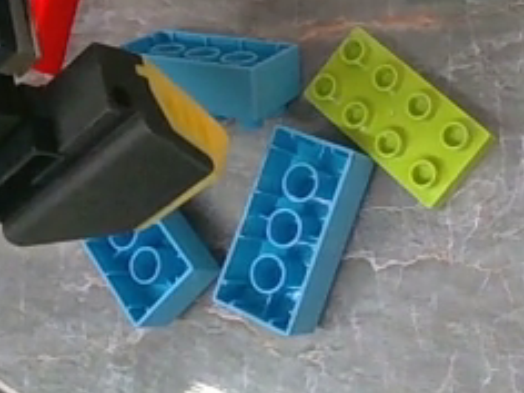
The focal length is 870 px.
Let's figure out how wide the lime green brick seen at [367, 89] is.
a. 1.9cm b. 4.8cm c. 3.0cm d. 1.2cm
c.
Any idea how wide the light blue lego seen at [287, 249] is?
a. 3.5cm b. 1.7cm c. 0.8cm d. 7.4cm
a.
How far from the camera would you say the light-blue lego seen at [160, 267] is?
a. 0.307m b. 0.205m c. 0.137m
a.
